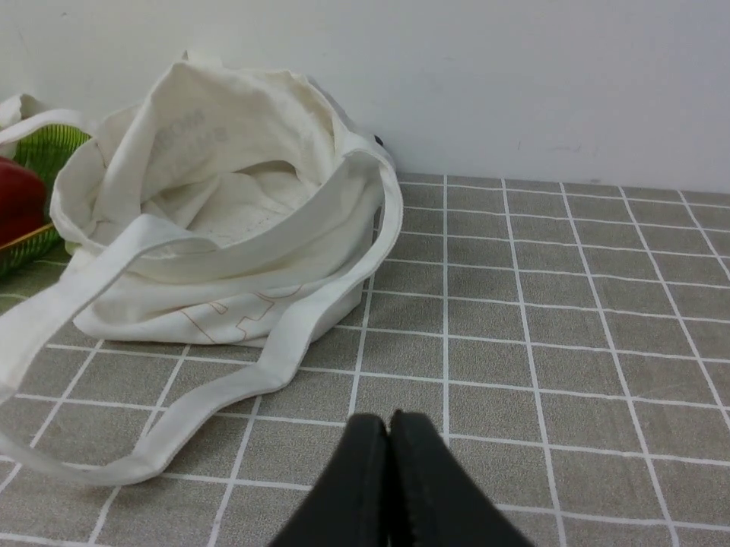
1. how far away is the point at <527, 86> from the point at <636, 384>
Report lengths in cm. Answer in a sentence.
The point at <636, 384> and the point at <527, 86> are 26.4 cm apart.
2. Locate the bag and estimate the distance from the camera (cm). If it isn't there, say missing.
<222, 227>, 46.7 cm
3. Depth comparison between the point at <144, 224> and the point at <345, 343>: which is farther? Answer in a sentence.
Comparing the point at <144, 224> with the point at <345, 343>, the object at greater depth is the point at <345, 343>.
